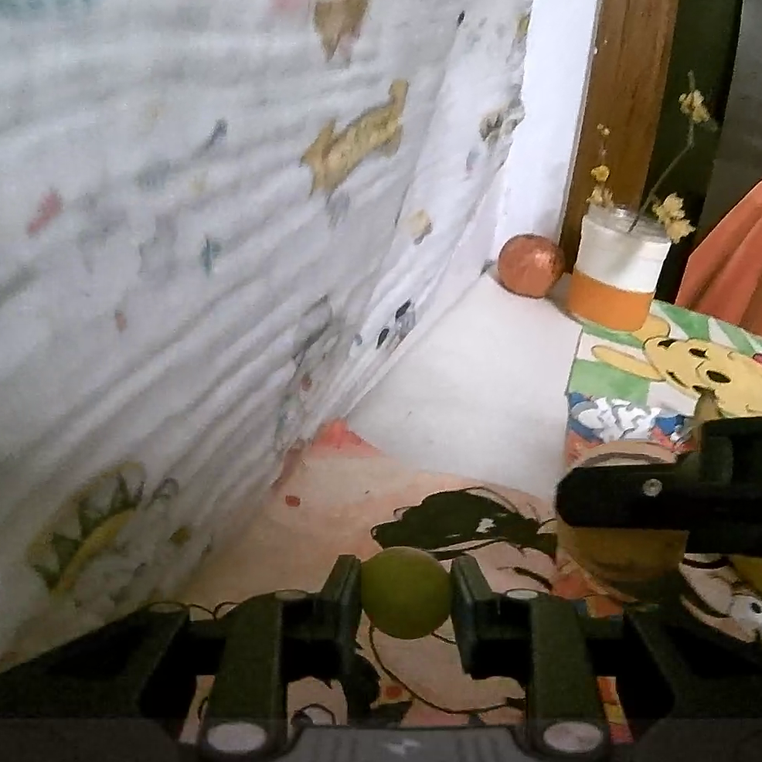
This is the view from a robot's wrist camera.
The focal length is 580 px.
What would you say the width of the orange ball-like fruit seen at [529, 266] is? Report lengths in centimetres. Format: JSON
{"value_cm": 6.2}
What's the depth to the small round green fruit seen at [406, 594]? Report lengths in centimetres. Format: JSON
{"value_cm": 13.3}
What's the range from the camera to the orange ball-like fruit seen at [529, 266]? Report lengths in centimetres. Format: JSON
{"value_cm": 51.1}
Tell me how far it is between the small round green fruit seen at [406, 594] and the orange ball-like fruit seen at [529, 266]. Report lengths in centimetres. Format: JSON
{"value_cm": 44.0}
